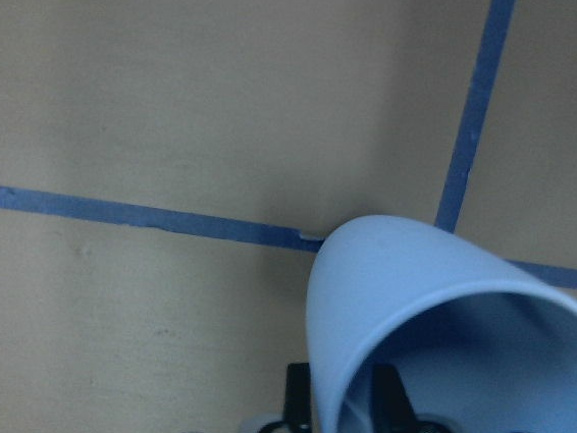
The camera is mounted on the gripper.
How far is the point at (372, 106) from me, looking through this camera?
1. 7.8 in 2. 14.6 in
1
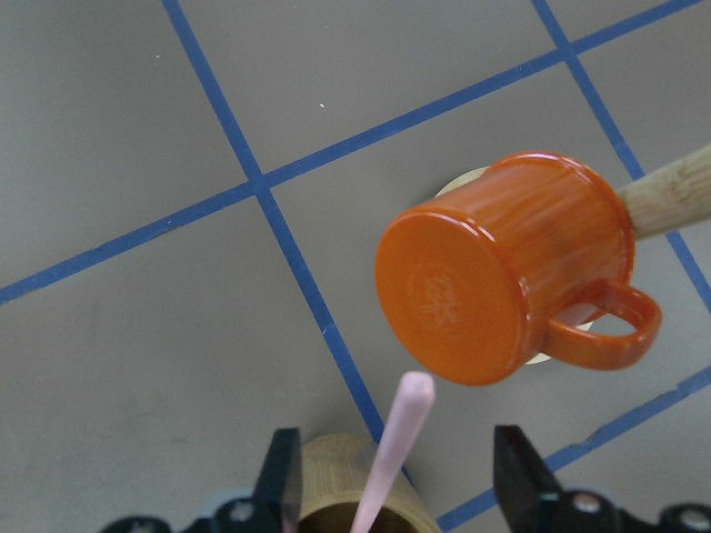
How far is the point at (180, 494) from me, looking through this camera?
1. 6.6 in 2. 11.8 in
2
